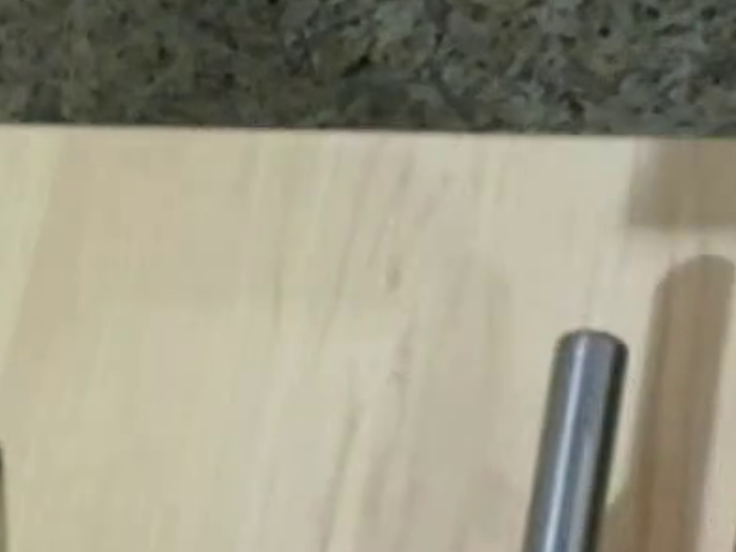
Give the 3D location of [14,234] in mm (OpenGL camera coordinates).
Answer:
(-85, 10, -321)

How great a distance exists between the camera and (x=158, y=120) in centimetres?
70.2

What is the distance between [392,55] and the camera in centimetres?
67.2

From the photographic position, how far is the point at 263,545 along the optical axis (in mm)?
277

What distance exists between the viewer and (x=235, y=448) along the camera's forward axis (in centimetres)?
28.6

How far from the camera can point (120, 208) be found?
12.45 inches

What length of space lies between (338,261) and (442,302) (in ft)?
0.082

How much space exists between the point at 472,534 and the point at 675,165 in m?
0.085

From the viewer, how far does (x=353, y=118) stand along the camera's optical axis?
0.664 m

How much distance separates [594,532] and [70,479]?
0.115m

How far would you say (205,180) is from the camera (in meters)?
0.314

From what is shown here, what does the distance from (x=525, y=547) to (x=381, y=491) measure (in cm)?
4.2

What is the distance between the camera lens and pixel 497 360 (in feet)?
0.923

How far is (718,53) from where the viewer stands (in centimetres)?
62.3

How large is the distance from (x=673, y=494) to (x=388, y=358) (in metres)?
0.061

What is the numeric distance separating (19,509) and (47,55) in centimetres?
48.9

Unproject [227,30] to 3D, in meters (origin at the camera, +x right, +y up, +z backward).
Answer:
(-0.073, 0.126, -0.710)

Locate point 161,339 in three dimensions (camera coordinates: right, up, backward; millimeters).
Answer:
(-46, -14, -301)
